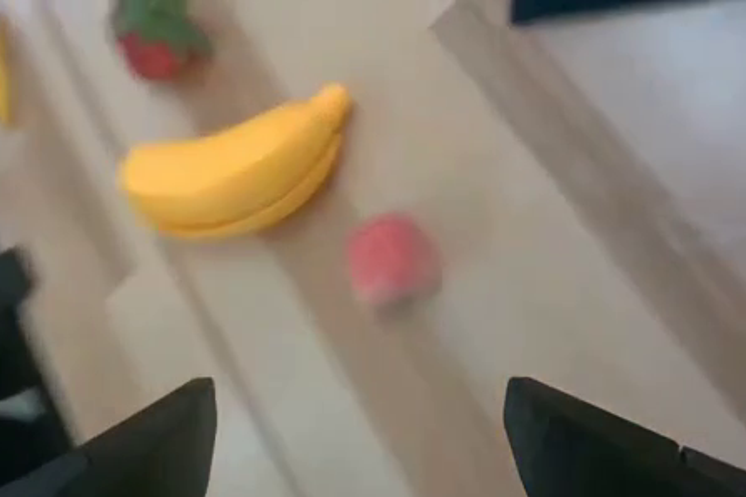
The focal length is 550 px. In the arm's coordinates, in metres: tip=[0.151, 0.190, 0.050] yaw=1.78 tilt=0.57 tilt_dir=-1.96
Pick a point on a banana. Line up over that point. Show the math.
Banana: pixel (234, 165)
Going straight down, the gripper lands at: (453, 351)
Offset right in the picture ≈ -0.063 m
Offset up in the picture ≈ 0.058 m
Picture right, in the arm's axes = (cos(yaw), sin(yaw)) = (cos(1.78), sin(1.78)) = (-0.208, 0.978)
Picture up, in the arm's axes = (-sin(yaw), cos(yaw)) = (-0.978, -0.208)
Move = offset right × picture right + offset up × picture up = -0.063 × (-0.208, 0.978) + 0.058 × (-0.978, -0.208) = (-0.044, -0.074) m
New position = tip + move = (0.151, 0.190) + (-0.044, -0.074) = (0.107, 0.116) m
Length of the move = √((-0.044)² + (-0.074)²) = 0.086 m
Lined up before moving (within 0.02 m)? 0.086 ≥ 0.02, so no
